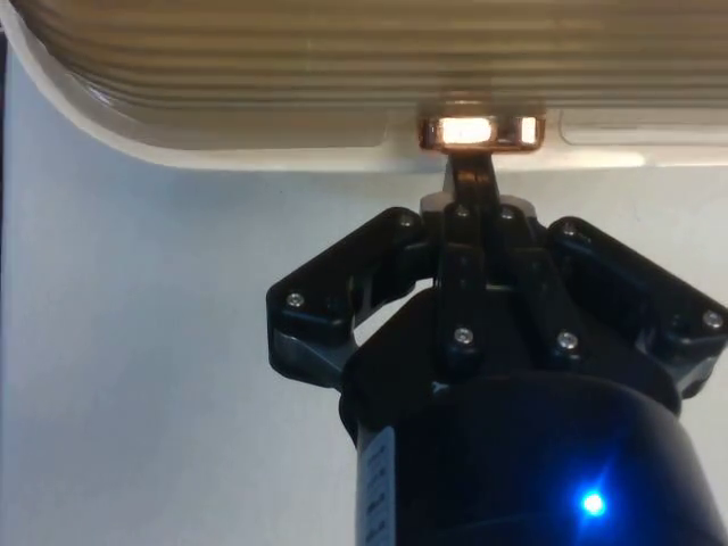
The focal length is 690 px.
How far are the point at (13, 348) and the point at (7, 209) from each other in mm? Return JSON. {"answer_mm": 95}
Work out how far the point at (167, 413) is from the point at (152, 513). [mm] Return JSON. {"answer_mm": 83}
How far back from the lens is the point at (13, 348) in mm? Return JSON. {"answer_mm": 470}
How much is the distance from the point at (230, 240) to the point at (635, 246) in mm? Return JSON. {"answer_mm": 262}
